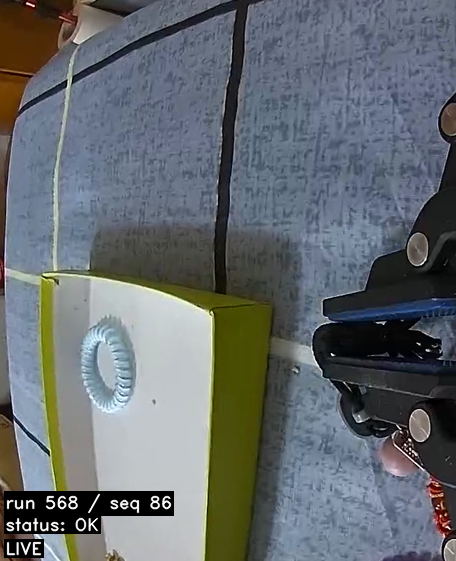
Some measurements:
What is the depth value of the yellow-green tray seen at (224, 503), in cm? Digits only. 15.4
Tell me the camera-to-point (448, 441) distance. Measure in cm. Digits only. 6.1
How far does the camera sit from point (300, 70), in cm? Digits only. 15.1
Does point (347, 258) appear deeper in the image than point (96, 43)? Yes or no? No
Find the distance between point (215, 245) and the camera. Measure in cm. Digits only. 18.4
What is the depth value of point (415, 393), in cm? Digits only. 7.3
